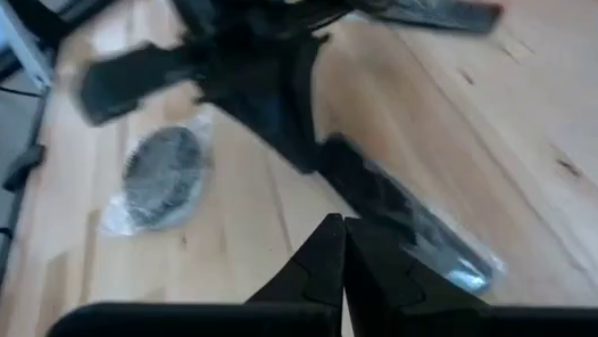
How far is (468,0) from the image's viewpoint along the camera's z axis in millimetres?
249

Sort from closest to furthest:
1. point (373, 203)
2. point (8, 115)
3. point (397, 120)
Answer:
point (373, 203) < point (397, 120) < point (8, 115)

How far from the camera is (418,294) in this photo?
61 millimetres

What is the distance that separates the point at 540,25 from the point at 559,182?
10.4 centimetres

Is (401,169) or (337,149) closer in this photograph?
(401,169)

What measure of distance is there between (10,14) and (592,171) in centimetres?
66.1

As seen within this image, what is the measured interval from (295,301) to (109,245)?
280 millimetres

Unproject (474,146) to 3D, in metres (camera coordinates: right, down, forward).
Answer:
(0.095, -0.012, 0.198)

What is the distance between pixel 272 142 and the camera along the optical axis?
21.9 centimetres

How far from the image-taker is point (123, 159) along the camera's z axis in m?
0.34

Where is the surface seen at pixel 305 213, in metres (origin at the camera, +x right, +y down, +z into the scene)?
(0.004, 0.027, 0.226)

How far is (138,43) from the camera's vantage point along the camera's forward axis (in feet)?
1.47

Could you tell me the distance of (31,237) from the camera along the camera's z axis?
0.35m

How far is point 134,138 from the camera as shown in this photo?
0.35 m

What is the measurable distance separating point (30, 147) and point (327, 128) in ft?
1.28

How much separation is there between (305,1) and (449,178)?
128mm

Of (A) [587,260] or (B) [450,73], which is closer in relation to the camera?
(A) [587,260]

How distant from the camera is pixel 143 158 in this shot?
31.1 centimetres

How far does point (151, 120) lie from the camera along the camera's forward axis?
1.157 ft

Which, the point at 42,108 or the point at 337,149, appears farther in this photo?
the point at 42,108

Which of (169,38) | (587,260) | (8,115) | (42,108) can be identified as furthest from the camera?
(8,115)

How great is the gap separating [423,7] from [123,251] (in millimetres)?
287

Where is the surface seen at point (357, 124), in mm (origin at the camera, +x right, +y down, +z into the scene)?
(38, -29, 241)
